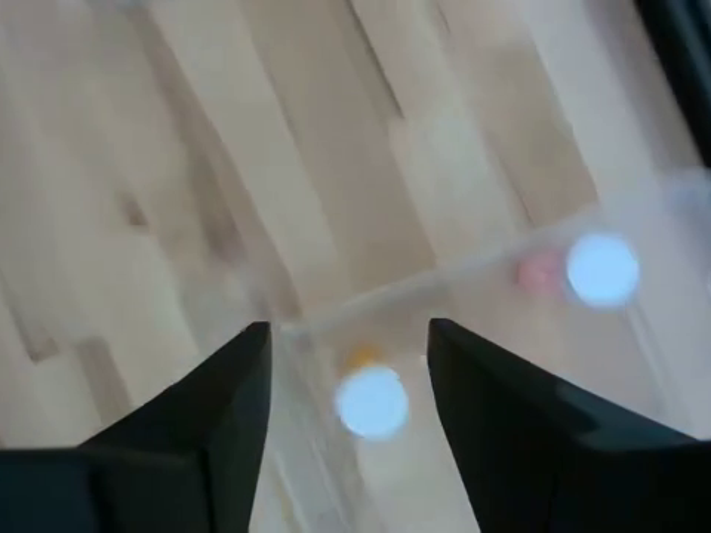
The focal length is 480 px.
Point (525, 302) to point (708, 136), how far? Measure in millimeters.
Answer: 118 mm
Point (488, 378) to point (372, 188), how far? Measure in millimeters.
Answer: 180 mm
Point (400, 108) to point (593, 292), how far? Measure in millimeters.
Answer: 128 mm
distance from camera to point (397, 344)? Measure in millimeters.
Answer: 249 mm
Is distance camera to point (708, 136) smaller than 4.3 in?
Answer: no
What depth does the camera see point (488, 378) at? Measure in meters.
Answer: 0.080 m
